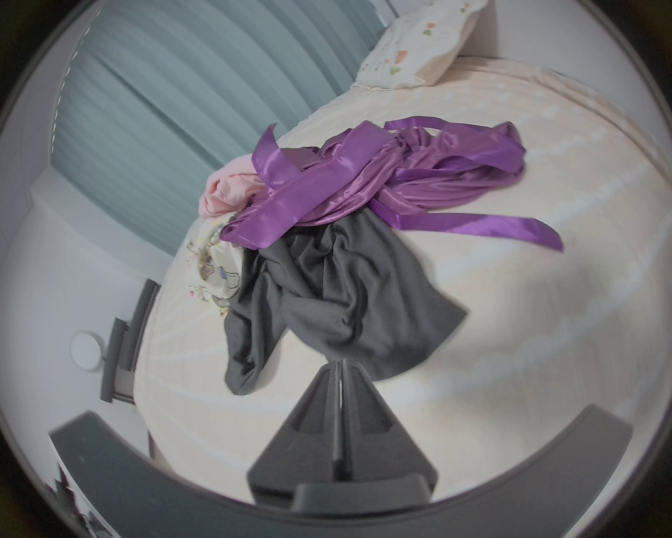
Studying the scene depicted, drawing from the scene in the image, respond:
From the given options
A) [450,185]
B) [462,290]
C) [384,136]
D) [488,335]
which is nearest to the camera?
[488,335]

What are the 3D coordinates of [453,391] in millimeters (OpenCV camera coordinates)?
(72, 74, 86)

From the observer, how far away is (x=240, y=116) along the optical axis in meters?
0.978

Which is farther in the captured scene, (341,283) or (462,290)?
(341,283)

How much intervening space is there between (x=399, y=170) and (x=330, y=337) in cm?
15.8

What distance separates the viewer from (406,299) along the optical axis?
0.124 m

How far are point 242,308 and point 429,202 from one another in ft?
0.715

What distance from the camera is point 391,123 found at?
0.801 feet

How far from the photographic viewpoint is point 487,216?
0.370 ft

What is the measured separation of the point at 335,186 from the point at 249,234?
102 mm

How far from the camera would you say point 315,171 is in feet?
0.566

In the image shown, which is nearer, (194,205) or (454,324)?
(454,324)

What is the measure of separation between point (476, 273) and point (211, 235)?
29.1 cm

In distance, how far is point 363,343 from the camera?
124mm

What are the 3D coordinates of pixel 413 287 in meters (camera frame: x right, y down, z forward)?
(0.057, 0.013, 0.125)

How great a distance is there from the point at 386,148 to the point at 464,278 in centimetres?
14.0

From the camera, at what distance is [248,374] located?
0.528 ft

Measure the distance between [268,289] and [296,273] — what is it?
0.044 metres

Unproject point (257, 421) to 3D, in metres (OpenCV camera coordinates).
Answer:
(-0.082, 0.160, 0.147)

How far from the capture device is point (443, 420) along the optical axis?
0.080 meters

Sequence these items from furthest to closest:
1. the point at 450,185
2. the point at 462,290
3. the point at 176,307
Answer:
the point at 176,307
the point at 450,185
the point at 462,290

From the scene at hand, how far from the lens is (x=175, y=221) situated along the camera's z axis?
1.667 meters

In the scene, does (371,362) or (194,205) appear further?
(194,205)
